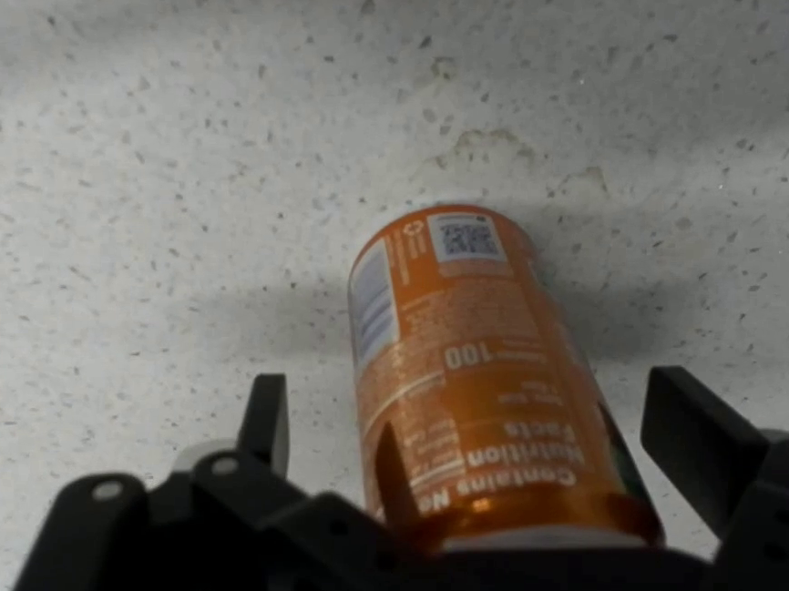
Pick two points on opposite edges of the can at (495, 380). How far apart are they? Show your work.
Real size ~ 5.3 cm
Opposite edges: (355, 392), (590, 372)
Size in pixels = sqrt((590 - 355)**2 + (392 - 372)**2) = 236 px
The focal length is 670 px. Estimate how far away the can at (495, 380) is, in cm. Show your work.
Distance from the camera = focal length * real size / size in pixels = 670 * 5.3 / 236 = 15.0 cm
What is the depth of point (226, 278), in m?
0.192
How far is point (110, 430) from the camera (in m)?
0.233
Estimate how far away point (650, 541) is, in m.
0.119
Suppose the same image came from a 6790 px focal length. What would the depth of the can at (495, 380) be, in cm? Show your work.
Distance from the camera = focal length * real size / size in pixels = 6790 * 5.3 / 236 = 152.5 cm
